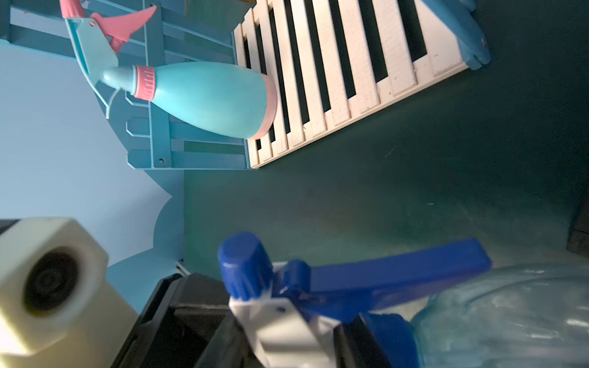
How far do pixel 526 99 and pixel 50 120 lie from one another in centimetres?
80.8

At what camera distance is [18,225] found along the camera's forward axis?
0.252 ft

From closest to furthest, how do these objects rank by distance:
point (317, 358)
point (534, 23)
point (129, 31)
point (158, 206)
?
point (317, 358) < point (534, 23) < point (129, 31) < point (158, 206)

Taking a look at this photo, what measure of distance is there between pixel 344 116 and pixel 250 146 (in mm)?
168

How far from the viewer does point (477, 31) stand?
0.17m

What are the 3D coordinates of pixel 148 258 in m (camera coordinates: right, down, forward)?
(-0.424, 0.201, 0.715)

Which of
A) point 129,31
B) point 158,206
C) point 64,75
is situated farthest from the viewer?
point 158,206

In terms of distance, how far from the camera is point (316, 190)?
29.0 cm

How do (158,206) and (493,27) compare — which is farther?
(158,206)

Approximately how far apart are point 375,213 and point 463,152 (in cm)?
8.3

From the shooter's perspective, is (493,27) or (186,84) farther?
(186,84)

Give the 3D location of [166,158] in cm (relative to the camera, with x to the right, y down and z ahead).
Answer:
(-16.2, -3.0, 31.3)

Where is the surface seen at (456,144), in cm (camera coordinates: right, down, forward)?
(11.8, -2.7, 19.0)

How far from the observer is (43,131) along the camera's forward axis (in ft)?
1.81

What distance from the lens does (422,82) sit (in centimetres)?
19.9

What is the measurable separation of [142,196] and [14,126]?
0.940 ft

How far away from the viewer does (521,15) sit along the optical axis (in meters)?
0.16

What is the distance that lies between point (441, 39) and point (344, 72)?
0.291 ft

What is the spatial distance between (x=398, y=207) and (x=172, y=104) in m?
0.25

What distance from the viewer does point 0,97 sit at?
50.5cm

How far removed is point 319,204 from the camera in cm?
28.7

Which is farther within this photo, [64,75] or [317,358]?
[64,75]

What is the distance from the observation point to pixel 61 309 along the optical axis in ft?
0.25
